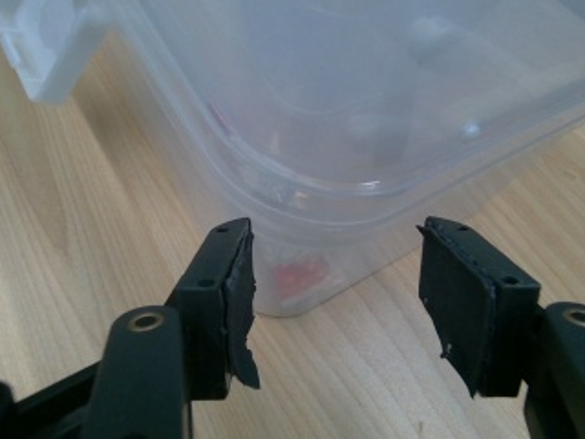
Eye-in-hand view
Relative to the camera, point (x=196, y=198) sits at a depth of 8.2 inches.
The camera is separated from point (x=351, y=262) by 8.0 inches.
A straight line from point (x=351, y=262) to point (x=194, y=251) would be 3.1 inches long.
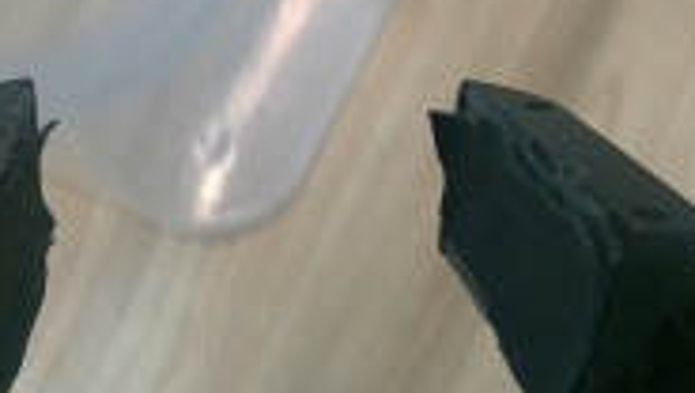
Relative to the camera, point (x=530, y=334) sits at a depth of 3.7 inches.
The camera is separated from point (x=232, y=51) by 9.1 inches.
A straight line from point (x=530, y=334) to point (x=145, y=73) would be 6.6 inches long.
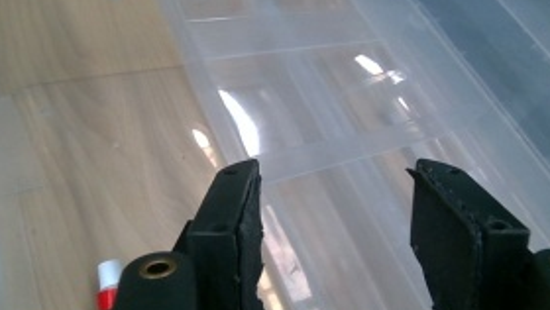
Relative to the camera, point (x=207, y=263) sits at a depth of 2.9 inches.
The camera is separated from point (x=205, y=301) by 2.9 inches.
A straight line from point (x=14, y=87) to point (x=44, y=120) would be 1.6 inches long.
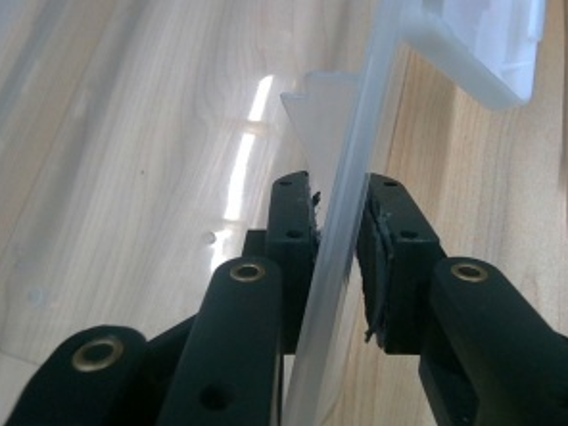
Relative to the camera, point (x=281, y=121) sits at a depth of 7.8 inches.
The camera is separated from point (x=522, y=167) by 6.5 inches.
A straight line from point (x=522, y=167) to point (x=164, y=202) would be 6.2 inches long.
